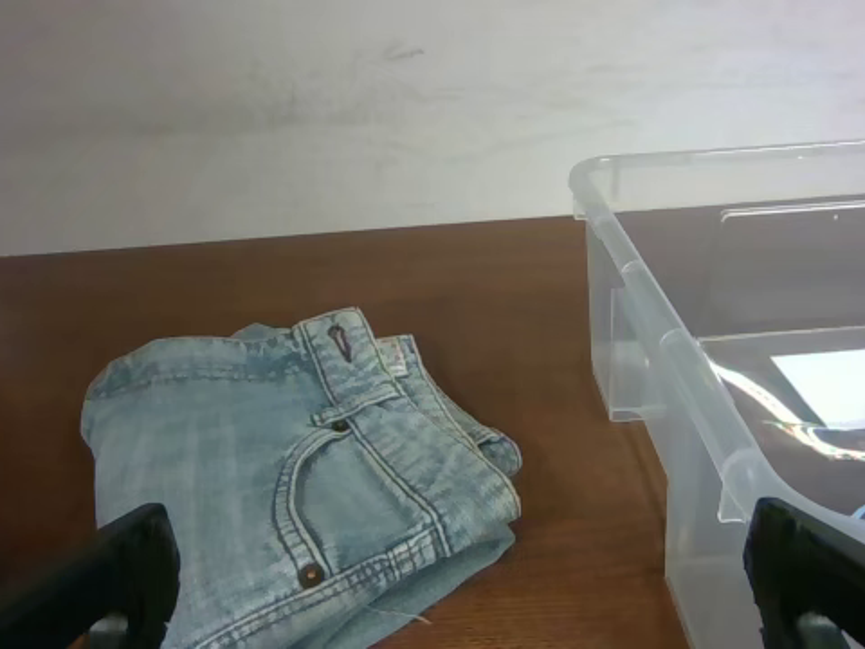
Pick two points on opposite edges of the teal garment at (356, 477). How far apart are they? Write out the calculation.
Physical size ≈ 20.1 cm
Opposite edges: (97, 520), (517, 451)
Size in the image = √((517 - 97)² + (520 - 451)²) = 426 px
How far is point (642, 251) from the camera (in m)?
0.369
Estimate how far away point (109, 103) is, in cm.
54.8
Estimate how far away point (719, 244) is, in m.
0.368
